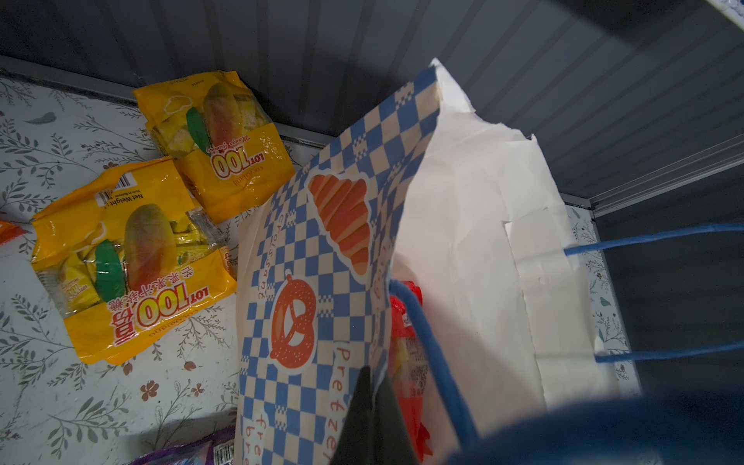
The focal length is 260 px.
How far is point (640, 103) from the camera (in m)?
0.41
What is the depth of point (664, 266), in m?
0.57
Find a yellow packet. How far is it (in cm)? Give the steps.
Location: (112, 223)
Opposite edges: (84, 187), (169, 329)
Size in the image = √((169 − 84)² + (329 − 187)²) = 165 px
True size ≈ 16.3 cm
Distance from the camera = focal length × true size ÷ size in the image = 260 × 16.3 ÷ 165 = 25.7 cm
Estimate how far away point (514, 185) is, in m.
0.24
